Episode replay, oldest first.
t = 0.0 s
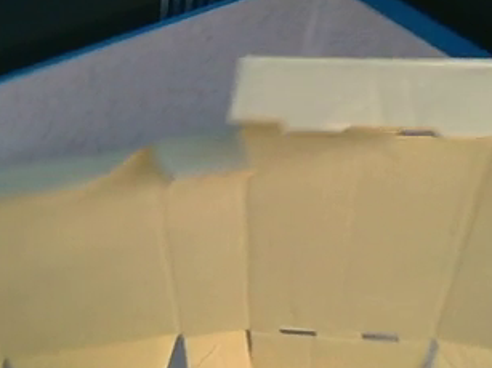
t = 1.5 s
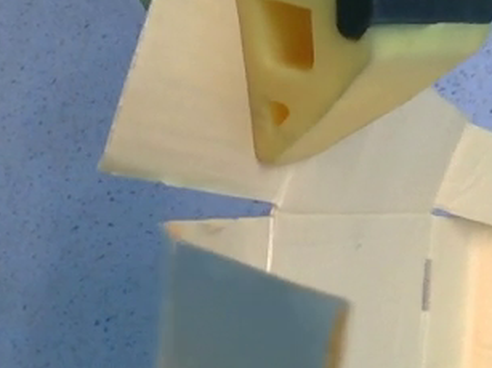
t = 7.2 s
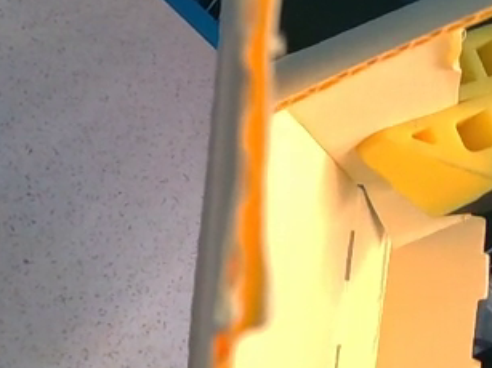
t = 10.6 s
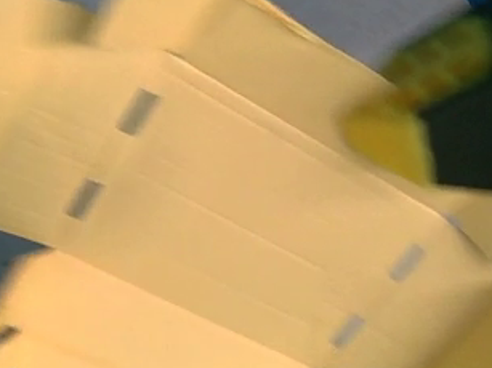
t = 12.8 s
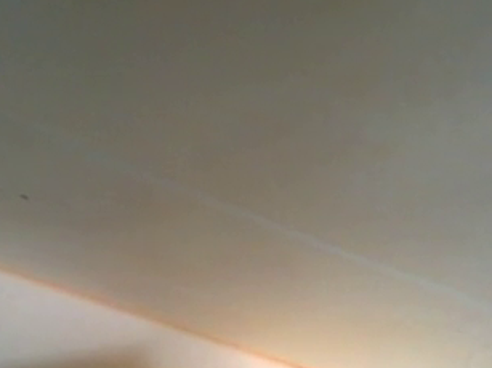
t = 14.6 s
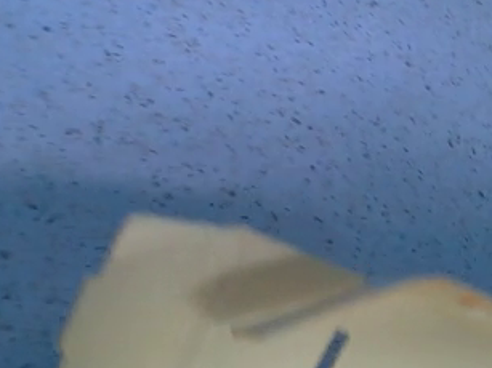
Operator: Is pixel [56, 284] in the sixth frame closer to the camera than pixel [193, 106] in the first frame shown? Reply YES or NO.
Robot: YES
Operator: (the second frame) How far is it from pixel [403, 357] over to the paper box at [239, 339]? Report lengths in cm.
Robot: 17.1
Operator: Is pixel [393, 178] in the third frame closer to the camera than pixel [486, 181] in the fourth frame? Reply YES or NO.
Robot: YES
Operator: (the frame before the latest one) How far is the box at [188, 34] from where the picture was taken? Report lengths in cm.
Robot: 4.5
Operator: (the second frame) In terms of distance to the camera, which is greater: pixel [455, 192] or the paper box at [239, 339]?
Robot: pixel [455, 192]
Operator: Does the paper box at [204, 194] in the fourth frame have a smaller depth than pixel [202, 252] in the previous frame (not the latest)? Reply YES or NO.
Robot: NO
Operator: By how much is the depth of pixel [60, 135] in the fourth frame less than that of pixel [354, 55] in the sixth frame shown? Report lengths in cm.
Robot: 10.8
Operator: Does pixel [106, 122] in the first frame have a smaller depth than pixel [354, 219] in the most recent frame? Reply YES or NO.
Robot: NO
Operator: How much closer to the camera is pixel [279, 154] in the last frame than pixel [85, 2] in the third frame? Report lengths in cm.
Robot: 36.1
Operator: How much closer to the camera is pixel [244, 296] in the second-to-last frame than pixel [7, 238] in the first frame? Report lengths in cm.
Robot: 17.7
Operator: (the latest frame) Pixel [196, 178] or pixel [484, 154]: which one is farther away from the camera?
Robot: pixel [484, 154]
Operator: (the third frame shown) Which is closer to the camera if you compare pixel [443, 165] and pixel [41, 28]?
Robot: pixel [443, 165]
